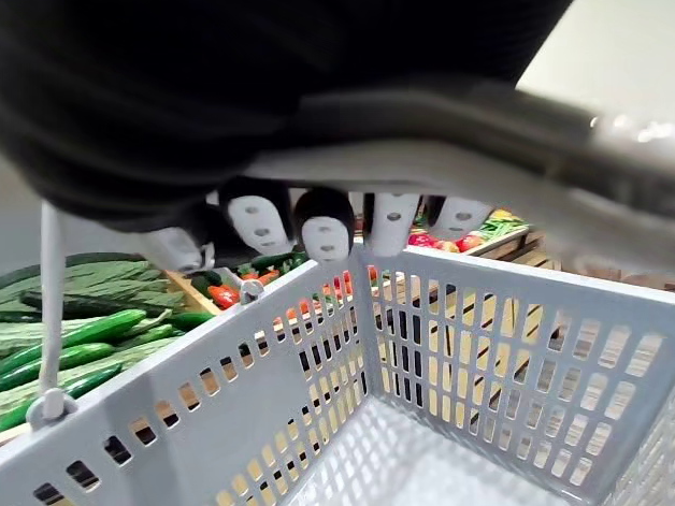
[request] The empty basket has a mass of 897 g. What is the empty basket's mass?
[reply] 897 g
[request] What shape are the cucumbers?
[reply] Long and cylindrical
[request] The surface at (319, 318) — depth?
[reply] 0.295 m
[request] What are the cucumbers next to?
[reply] The cucumbers are next to the plastic basket.
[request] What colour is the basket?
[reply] Light grey
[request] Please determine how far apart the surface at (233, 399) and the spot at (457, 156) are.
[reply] 0.216 m
